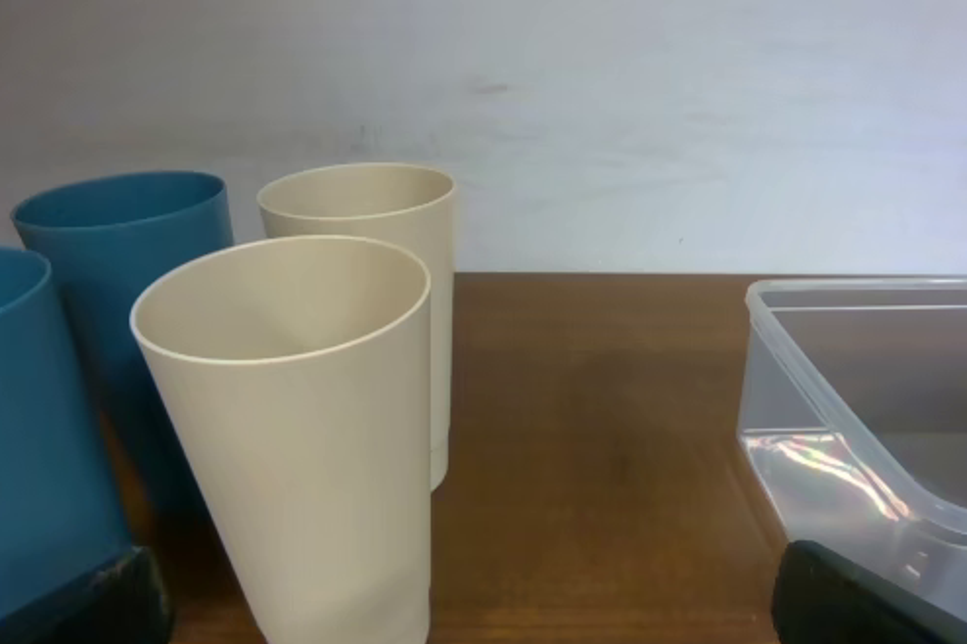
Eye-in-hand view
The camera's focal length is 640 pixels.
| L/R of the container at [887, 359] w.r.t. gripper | right |
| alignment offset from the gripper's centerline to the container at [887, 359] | 24 cm right, 9 cm down |
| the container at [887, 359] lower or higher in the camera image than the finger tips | higher |
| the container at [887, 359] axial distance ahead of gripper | 26 cm |
